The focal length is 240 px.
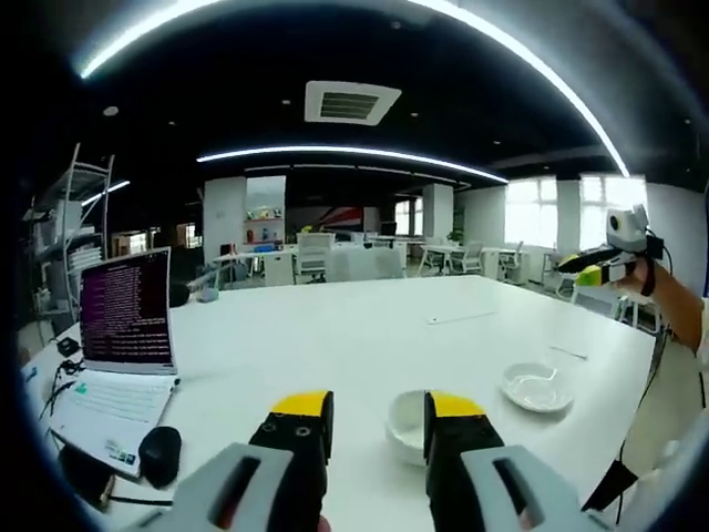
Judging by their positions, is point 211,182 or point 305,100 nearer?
point 305,100

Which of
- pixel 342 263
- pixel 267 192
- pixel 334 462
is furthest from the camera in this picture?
pixel 267 192

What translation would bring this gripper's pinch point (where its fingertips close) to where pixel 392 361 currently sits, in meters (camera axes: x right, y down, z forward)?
(0.044, 0.097, 0.324)

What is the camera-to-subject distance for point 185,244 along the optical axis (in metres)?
4.052

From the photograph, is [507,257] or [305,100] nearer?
[305,100]

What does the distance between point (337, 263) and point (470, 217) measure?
5976mm

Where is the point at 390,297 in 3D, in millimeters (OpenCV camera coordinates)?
(71, 38, 899)

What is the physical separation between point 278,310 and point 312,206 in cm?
485.7

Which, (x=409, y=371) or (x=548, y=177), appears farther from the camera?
(x=548, y=177)

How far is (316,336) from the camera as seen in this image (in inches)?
21.86

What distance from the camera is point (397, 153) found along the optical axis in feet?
11.824

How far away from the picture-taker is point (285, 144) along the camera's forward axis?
10.139 ft

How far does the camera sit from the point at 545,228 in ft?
13.098

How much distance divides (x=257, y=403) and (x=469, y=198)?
6988 mm

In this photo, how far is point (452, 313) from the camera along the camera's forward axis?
71.9 centimetres

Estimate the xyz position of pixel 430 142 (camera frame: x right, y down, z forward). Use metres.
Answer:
(0.955, -2.379, 3.212)

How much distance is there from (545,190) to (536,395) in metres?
5.493

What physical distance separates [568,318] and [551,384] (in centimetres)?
48.6

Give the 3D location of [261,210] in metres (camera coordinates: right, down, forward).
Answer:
(-1.878, -1.328, 3.525)

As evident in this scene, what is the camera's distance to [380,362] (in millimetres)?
442

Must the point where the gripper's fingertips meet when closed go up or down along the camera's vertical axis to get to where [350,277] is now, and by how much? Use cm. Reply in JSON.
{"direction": "up", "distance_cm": 10.5}

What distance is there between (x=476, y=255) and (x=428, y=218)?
2.128m

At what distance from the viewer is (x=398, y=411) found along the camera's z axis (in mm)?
247

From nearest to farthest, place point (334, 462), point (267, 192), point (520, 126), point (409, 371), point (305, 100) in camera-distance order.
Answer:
point (334, 462)
point (409, 371)
point (305, 100)
point (520, 126)
point (267, 192)

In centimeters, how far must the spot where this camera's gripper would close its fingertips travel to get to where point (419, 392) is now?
17.0

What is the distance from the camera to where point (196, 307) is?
725 mm

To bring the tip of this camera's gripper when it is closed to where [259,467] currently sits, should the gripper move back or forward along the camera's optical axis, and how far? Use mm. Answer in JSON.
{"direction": "back", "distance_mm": 79}
